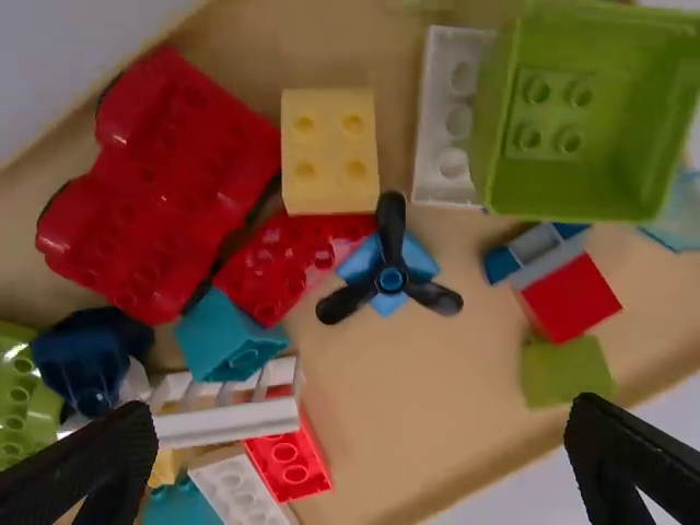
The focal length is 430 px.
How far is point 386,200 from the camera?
0.162 meters

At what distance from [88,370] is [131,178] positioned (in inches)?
3.16

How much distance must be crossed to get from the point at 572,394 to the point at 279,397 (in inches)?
5.32

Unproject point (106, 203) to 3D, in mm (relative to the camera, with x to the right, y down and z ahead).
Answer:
(-91, -23, 152)

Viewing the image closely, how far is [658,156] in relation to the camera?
0.470 feet

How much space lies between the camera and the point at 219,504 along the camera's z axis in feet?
0.738

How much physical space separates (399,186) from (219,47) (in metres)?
0.088

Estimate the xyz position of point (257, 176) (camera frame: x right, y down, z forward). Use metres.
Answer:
(-0.036, -0.032, 0.153)

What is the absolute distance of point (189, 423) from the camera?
0.175 m

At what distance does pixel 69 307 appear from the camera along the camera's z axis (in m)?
0.193

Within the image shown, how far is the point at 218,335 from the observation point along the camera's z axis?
169mm

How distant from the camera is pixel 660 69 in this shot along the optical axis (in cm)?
13.8

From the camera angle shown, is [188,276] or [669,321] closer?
[188,276]

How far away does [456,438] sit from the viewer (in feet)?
0.779

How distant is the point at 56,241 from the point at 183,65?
0.250 ft

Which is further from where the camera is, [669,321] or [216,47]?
[669,321]

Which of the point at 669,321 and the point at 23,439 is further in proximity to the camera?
the point at 669,321
